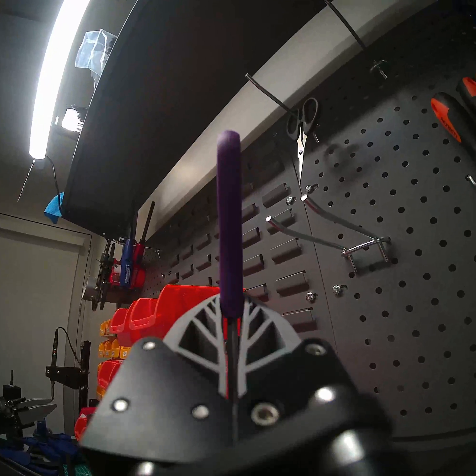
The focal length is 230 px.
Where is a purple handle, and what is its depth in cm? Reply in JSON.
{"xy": [228, 144], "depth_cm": 9.5}
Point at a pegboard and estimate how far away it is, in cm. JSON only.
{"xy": [432, 329], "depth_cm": 18.7}
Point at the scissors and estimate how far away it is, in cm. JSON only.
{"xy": [300, 126], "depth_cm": 31.0}
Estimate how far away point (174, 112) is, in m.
0.60
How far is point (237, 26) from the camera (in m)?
0.42
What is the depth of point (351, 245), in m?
0.28
